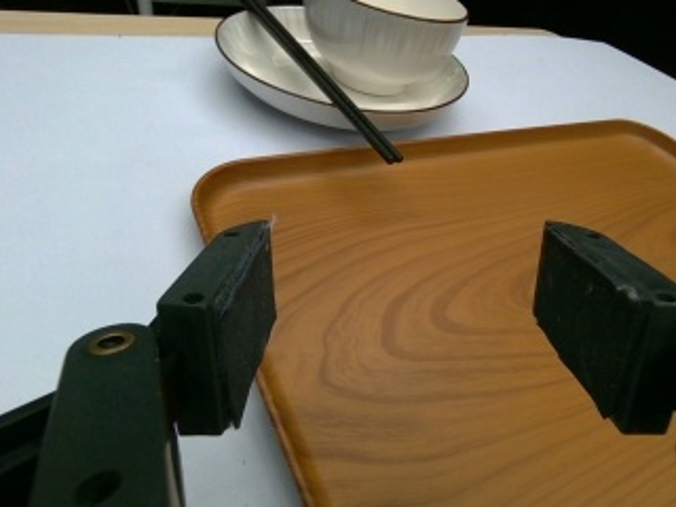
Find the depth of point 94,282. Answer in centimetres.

Around 18.8 cm.

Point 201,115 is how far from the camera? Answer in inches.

Around 11.6 in.

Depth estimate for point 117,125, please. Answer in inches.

Around 10.6 in.

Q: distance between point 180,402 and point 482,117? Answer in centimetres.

Around 33.7 cm.

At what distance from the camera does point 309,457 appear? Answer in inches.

Around 5.8 in.

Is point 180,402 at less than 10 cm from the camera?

Yes.

